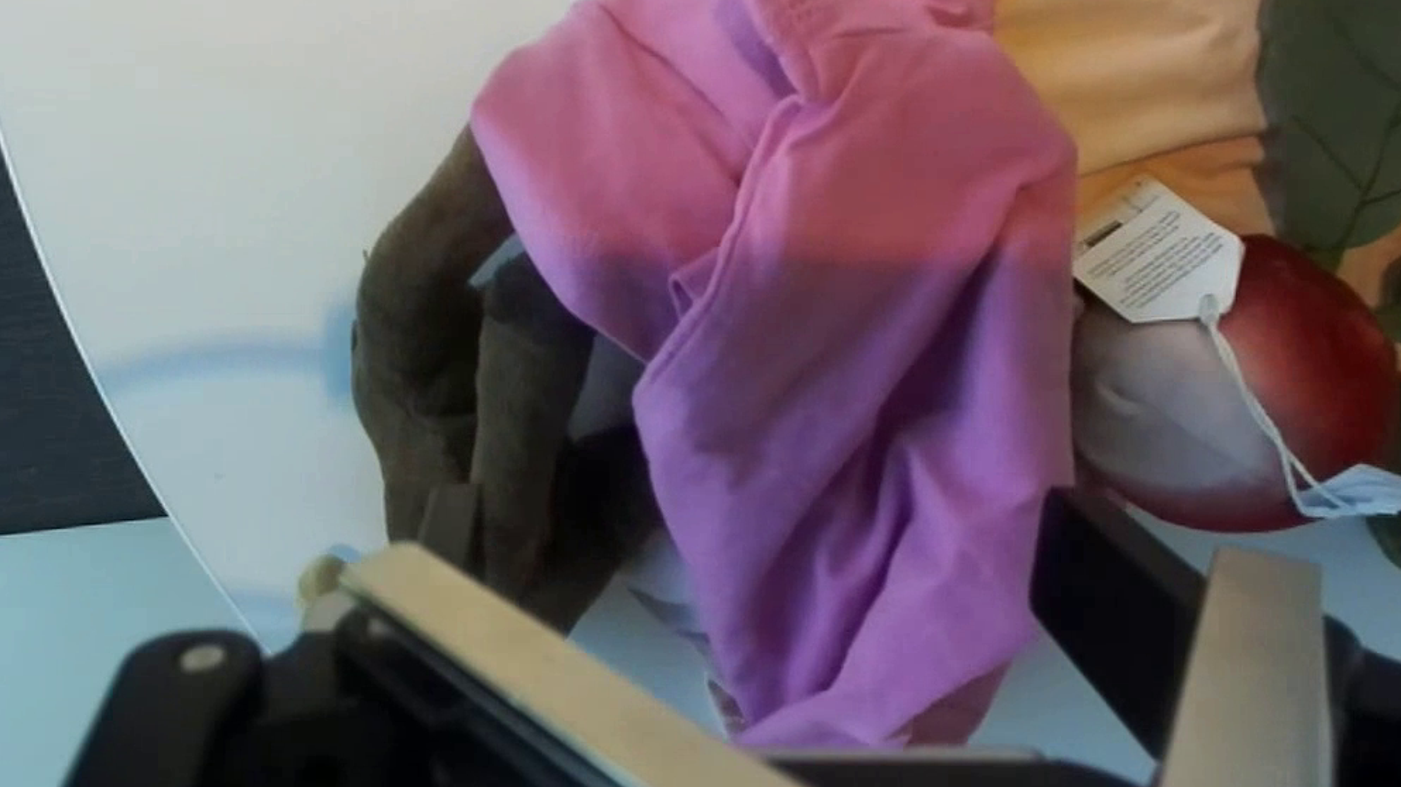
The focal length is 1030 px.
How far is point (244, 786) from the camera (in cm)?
8.8
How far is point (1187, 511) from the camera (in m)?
0.265
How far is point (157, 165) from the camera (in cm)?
30.1
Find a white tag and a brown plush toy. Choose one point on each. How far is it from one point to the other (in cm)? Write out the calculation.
White tag: pixel (1163, 257), depth ≈ 26.7 cm
Brown plush toy: pixel (415, 343), depth ≈ 27.0 cm
Difference in the image plane ≈ 19.5 cm
Depth difference = 27.0 - 26.7 = 0.3 cm
Total distance = sqrt(difference in the image plane^2 + depth difference^2) = sqrt(19.5^2 + 0.3^2) = 19.5 cm
